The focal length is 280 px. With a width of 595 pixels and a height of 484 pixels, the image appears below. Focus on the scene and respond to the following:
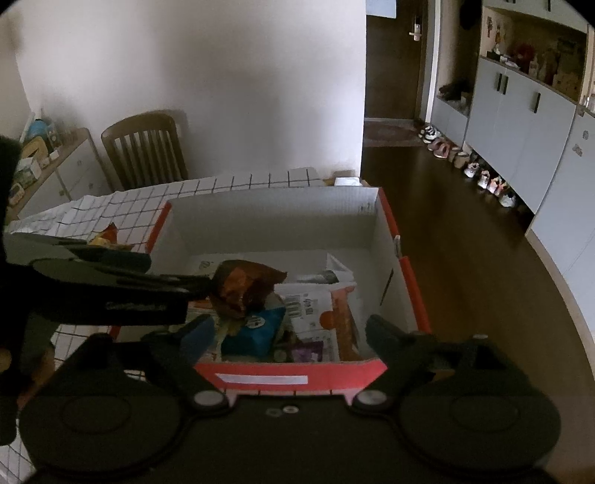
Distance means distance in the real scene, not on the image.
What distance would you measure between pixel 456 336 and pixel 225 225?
112.8 centimetres

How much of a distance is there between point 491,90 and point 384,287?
83.39 inches

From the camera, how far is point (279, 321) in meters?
0.281

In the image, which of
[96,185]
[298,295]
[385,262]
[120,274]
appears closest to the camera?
[120,274]

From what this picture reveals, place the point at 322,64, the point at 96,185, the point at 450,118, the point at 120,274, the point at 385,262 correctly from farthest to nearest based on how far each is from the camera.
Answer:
the point at 450,118 → the point at 96,185 → the point at 322,64 → the point at 385,262 → the point at 120,274

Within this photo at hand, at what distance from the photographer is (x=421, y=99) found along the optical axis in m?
2.336

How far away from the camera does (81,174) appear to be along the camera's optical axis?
0.961 m

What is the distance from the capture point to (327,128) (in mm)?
1134

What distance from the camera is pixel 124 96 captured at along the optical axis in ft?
2.979

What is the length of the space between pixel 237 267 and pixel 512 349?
133.3 cm

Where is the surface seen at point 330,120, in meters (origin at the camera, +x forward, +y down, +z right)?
(1.104, -0.584, 0.166)

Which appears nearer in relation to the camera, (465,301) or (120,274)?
(120,274)

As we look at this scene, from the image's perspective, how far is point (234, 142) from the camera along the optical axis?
1.158 meters

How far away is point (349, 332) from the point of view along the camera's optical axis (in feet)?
0.797

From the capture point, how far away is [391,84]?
2297 mm

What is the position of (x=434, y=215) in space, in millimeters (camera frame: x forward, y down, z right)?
(1582, -246, 904)

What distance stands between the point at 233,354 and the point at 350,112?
44.32 inches

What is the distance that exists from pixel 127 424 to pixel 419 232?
1.648 meters

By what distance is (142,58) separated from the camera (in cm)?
79.9

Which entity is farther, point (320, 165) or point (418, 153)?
point (418, 153)

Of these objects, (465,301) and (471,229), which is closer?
(465,301)

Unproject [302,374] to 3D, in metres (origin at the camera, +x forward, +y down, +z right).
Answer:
(0.211, 0.098, 0.009)

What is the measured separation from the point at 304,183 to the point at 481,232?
1492 mm
